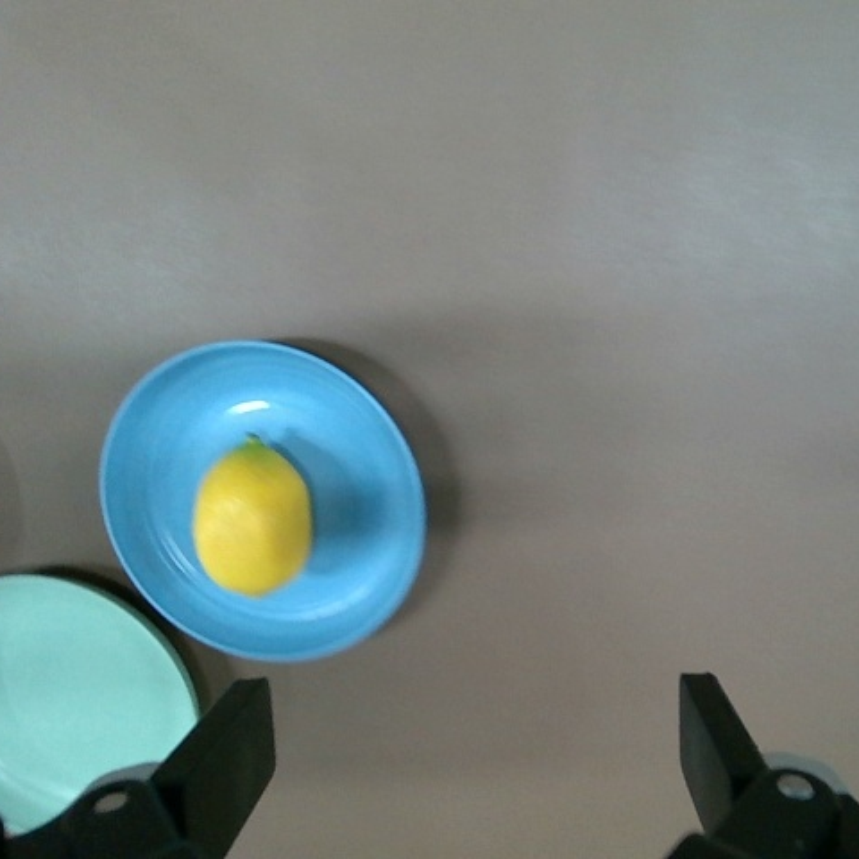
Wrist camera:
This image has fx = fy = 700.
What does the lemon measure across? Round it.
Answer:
7 cm
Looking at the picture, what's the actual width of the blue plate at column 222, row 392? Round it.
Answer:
20 cm
